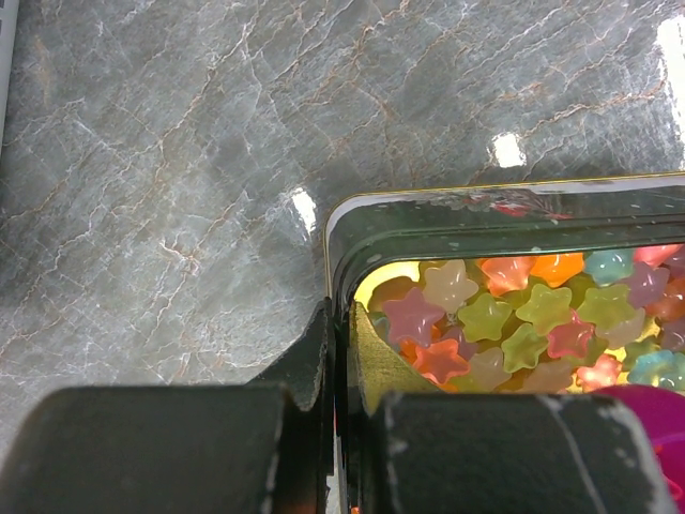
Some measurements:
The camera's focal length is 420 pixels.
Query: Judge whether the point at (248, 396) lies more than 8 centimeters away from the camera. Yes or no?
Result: No.
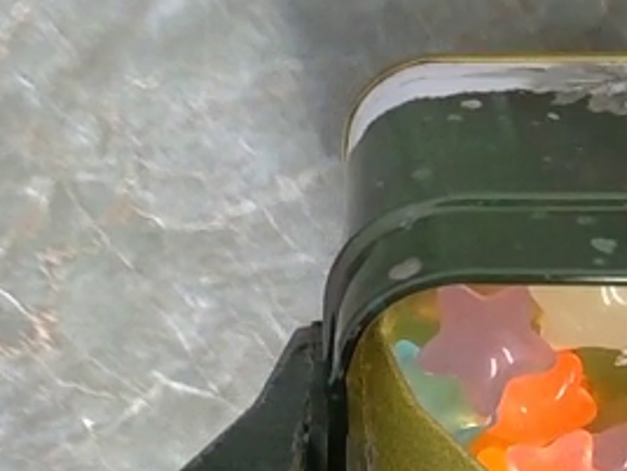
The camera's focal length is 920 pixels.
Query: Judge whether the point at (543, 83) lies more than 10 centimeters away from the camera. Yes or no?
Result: Yes.
